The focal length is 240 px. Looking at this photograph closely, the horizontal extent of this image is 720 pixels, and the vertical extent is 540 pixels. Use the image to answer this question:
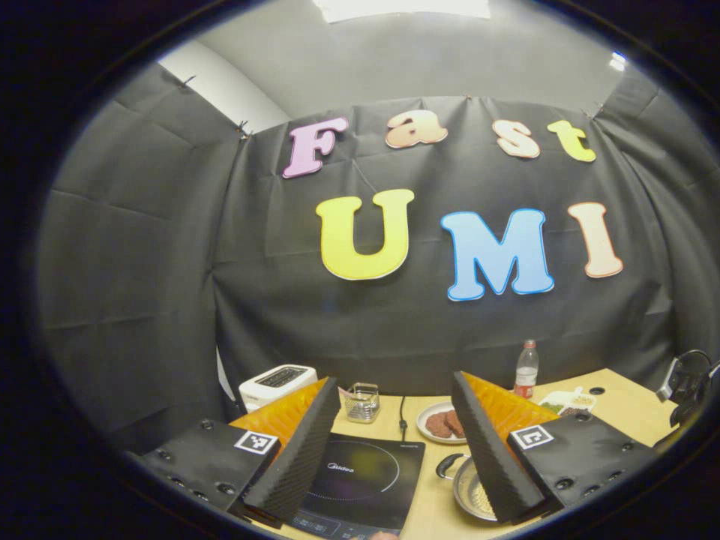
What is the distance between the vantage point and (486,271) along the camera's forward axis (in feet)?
2.155

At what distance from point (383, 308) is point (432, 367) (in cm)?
26.6

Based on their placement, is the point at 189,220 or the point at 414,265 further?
the point at 189,220

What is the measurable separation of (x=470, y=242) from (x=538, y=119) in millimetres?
791

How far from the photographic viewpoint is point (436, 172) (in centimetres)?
73.8

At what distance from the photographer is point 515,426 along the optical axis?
0.063 meters

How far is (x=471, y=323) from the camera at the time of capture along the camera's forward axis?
25.41 inches

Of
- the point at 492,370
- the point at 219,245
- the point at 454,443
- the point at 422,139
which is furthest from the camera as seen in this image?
the point at 219,245

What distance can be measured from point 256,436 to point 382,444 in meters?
0.480

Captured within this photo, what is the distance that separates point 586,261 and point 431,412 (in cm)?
74.0

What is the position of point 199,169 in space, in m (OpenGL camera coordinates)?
(-0.809, 0.557, -0.884)

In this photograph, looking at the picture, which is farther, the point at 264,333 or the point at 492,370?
the point at 264,333

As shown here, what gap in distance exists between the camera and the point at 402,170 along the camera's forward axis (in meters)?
0.775

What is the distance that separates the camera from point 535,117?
62.3cm

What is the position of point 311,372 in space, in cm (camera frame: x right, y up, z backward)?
(-14.2, -32.0, -60.2)

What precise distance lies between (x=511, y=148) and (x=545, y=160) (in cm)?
15.0

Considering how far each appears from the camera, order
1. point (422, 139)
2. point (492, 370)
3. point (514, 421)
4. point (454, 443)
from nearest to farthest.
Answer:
point (514, 421) → point (454, 443) → point (492, 370) → point (422, 139)

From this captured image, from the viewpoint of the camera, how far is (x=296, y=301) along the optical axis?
2.708ft

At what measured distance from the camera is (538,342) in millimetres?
560

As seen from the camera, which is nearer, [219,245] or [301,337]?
[301,337]

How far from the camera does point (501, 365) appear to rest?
595mm

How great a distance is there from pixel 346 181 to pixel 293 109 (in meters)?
2.186

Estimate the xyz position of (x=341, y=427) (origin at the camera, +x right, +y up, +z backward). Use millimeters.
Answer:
(-66, -484, -522)
